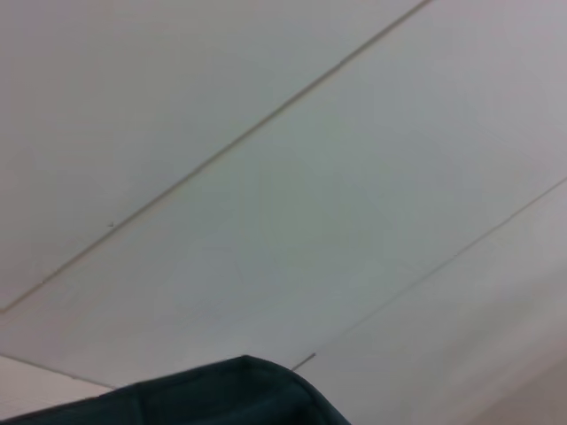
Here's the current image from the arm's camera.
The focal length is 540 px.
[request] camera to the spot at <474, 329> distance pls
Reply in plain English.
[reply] The z-distance from the camera to the spot at <474, 329> is 34.5 inches.
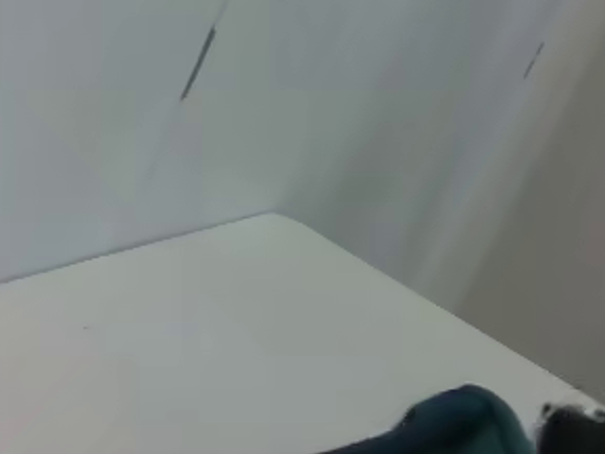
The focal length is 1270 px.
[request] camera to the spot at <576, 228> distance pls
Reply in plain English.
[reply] The z-distance from the camera to the spot at <576, 228> is 66.6 inches.
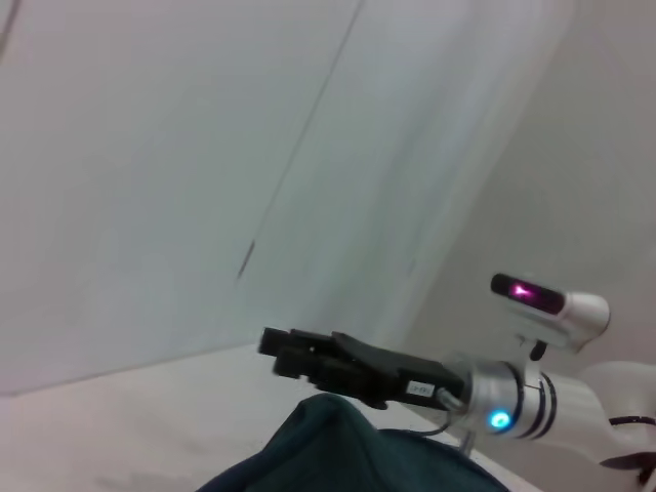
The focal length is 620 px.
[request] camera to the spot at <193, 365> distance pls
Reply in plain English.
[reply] The z-distance from the camera to the spot at <193, 365> is 27.5 inches.
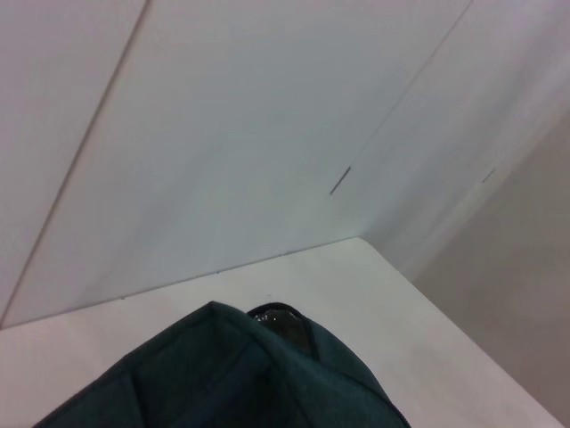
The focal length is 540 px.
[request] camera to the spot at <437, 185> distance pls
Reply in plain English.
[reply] The z-distance from the camera to the spot at <437, 185> is 39.6 inches.
